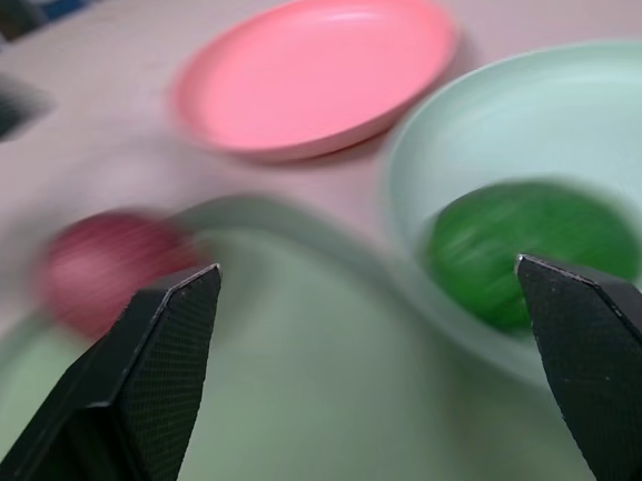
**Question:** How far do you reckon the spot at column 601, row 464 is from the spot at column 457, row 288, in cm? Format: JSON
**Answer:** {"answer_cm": 8.3}

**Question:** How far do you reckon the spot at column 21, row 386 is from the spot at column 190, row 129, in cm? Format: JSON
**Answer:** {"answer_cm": 17.1}

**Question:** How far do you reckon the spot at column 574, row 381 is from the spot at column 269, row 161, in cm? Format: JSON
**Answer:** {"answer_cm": 21.1}

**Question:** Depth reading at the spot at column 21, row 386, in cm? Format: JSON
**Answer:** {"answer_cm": 19.8}

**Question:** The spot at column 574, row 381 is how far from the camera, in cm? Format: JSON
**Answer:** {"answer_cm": 7.7}

